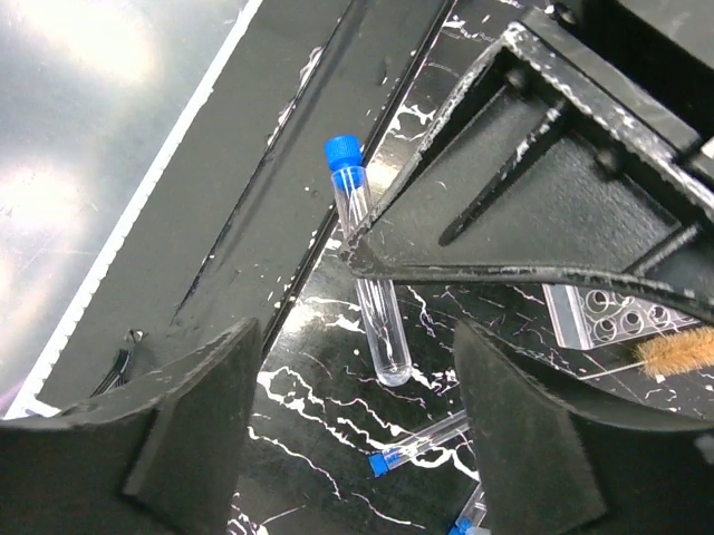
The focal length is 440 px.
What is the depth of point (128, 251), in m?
0.303
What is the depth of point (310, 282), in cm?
30.8
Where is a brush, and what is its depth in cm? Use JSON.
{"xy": [685, 351], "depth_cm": 29.3}
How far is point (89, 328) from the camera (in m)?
0.296
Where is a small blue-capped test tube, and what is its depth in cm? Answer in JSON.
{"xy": [476, 512], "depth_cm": 10.4}
